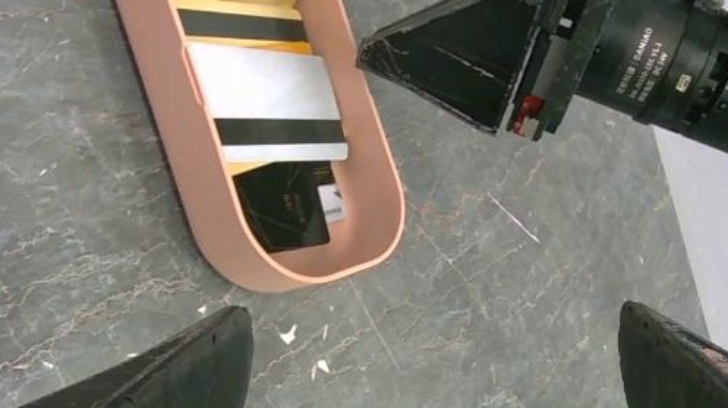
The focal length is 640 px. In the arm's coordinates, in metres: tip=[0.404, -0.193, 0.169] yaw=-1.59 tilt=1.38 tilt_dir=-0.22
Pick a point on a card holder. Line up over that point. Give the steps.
Card holder: at (368, 233)
Spot straight below the gripper: (141, 397)
Offset right in the image ~ 0.091 m
Offset up in the image ~ 0.093 m
Image right, in the arm's axes = (cos(yaw), sin(yaw)) = (cos(-1.59), sin(-1.59)) = (-0.019, -1.000)
Image up, in the arm's axes = (-sin(yaw), cos(yaw)) = (1.000, -0.019)
Move = offset right * image right + offset up * image up = 0.091 * (-0.019, -1.000) + 0.093 * (1.000, -0.019) = (0.091, -0.093) m
Goal = tip + move = (0.404, -0.193) + (0.091, -0.093) = (0.495, -0.286) m
Length of the move = sqrt(0.091**2 + (-0.093)**2) = 0.130 m
Lined up to begin with (within 0.02 m)? 0.130 >= 0.02, so no
